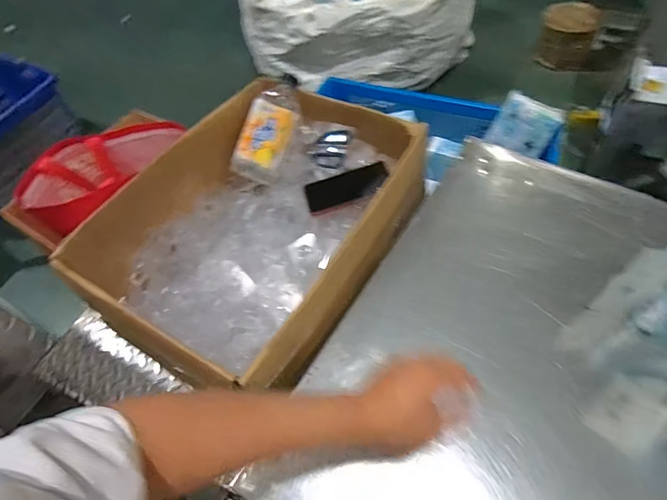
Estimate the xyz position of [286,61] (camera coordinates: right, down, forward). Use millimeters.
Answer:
(-218, -873, 1932)

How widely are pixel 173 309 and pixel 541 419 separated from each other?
1.857 ft

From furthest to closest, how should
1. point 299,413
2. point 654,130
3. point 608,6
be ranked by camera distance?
point 608,6 > point 654,130 > point 299,413

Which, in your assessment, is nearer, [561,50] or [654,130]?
[654,130]

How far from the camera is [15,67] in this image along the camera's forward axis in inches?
72.33

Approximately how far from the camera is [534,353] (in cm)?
57.6

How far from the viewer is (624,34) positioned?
6.740 ft

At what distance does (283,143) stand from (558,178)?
0.52 meters

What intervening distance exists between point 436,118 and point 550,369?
3.507 feet

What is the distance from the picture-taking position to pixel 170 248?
0.79 metres

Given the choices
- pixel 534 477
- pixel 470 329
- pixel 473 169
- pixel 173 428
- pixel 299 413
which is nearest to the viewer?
pixel 173 428

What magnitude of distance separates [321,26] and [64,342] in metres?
1.58

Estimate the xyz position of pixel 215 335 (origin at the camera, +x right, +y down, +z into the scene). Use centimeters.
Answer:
(-19.3, 14.1, 68.6)

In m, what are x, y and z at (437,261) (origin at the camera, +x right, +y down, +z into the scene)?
(0.166, 0.019, 0.665)

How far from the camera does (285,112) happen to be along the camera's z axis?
79.2 centimetres

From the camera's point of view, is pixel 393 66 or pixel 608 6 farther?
pixel 608 6

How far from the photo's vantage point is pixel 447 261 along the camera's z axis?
665 mm

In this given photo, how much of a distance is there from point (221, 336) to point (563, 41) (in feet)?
7.11

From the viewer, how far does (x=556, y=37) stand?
2016 millimetres

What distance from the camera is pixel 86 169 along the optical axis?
2.891ft

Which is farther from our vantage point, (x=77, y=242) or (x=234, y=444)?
(x=77, y=242)

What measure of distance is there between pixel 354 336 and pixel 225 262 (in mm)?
284

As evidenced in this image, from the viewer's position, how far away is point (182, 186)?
789mm
